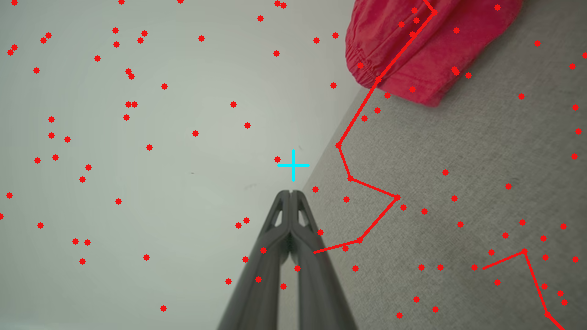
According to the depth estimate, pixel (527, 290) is 11 cm from the camera.
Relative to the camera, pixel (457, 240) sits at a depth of 15 cm.
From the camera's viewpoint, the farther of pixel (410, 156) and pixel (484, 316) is pixel (410, 156).
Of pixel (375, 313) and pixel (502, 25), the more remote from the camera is pixel (375, 313).
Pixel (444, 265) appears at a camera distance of 16 cm.
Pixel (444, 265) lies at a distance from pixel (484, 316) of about 4 cm.
